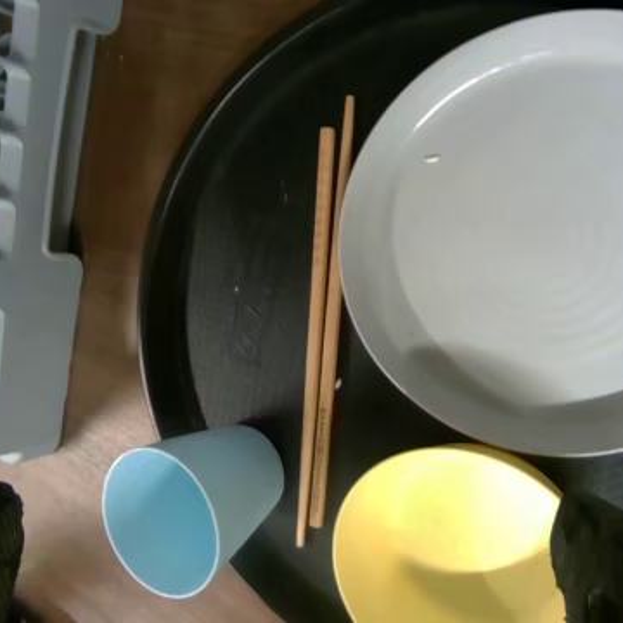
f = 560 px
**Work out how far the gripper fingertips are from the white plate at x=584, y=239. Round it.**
21 centimeters

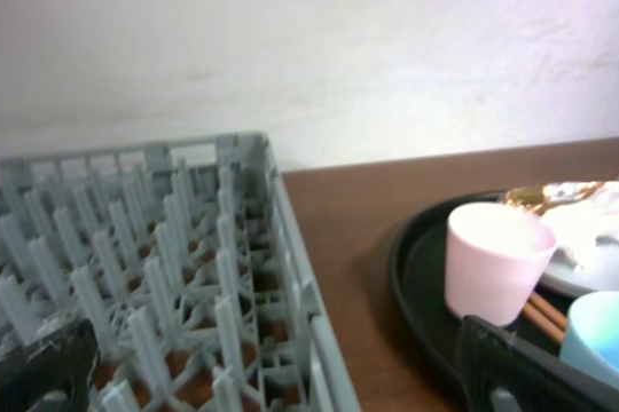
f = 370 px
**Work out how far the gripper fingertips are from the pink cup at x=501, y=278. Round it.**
25 centimeters

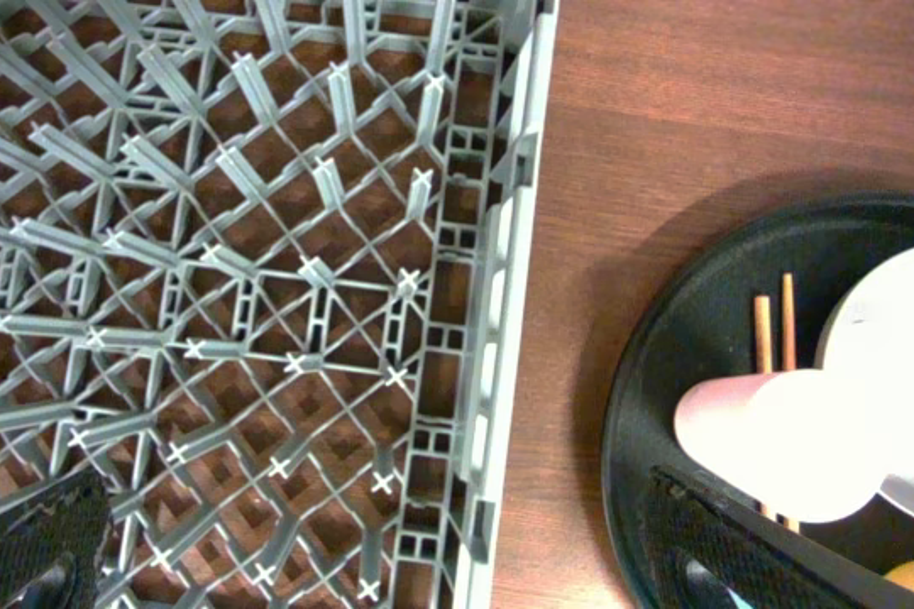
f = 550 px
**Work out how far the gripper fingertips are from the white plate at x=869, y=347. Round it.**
43 centimeters

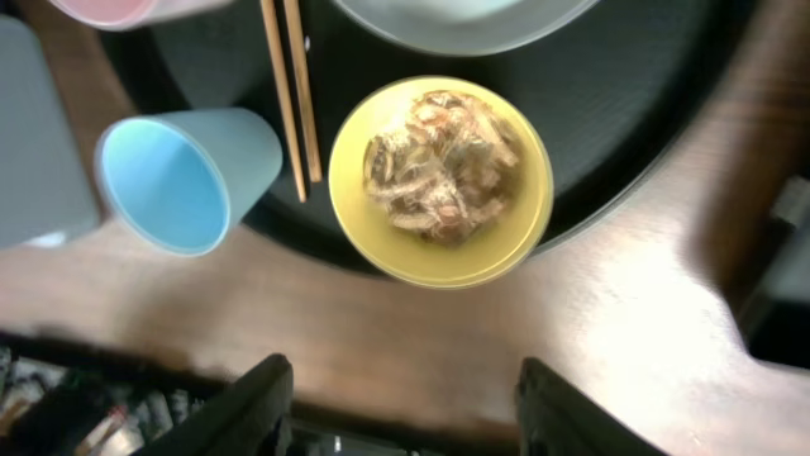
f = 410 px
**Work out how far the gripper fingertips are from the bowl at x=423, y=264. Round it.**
16 centimeters

